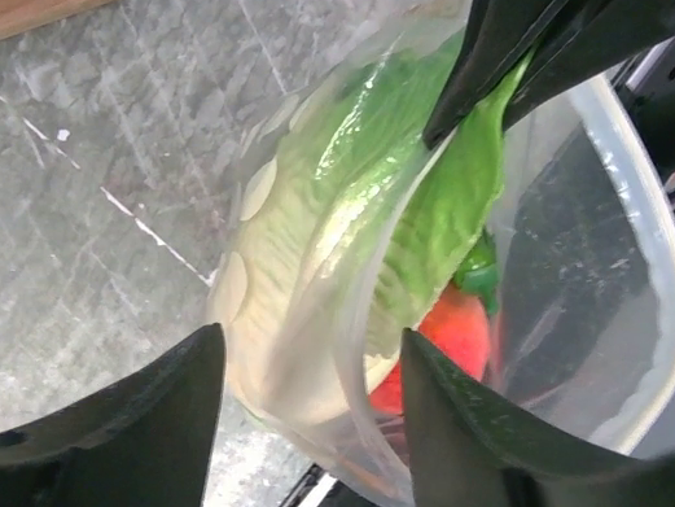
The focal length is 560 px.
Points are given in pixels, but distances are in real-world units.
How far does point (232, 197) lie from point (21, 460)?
313 millimetres

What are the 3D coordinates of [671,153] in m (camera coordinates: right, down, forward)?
(0.257, -0.076, 0.431)

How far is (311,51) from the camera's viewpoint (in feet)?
1.28

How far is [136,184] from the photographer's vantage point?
1.137 feet

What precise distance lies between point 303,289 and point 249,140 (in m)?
0.21

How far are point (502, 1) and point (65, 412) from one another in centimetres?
11.7

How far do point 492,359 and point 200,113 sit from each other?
0.770 ft

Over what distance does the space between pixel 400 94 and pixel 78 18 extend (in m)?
0.25

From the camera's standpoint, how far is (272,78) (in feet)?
1.25

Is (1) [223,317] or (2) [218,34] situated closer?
(1) [223,317]

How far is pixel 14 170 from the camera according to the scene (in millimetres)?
326

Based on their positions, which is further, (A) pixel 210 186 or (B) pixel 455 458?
(A) pixel 210 186

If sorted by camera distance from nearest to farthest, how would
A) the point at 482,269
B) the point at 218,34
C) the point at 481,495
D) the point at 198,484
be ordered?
the point at 481,495, the point at 198,484, the point at 482,269, the point at 218,34

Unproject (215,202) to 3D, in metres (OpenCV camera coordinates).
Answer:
(-0.078, -0.032, 0.361)

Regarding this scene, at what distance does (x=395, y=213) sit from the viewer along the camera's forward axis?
17.1 centimetres

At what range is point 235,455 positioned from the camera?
35.2 cm

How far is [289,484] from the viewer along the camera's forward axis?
0.36 m

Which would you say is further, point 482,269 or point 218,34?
point 218,34

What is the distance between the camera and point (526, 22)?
12.4 centimetres

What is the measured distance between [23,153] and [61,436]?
0.30 m

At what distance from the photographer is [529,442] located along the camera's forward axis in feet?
0.25

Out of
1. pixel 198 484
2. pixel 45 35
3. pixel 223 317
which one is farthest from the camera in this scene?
pixel 45 35

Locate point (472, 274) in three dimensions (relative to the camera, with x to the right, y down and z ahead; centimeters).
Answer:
(6.3, 1.0, 26.3)
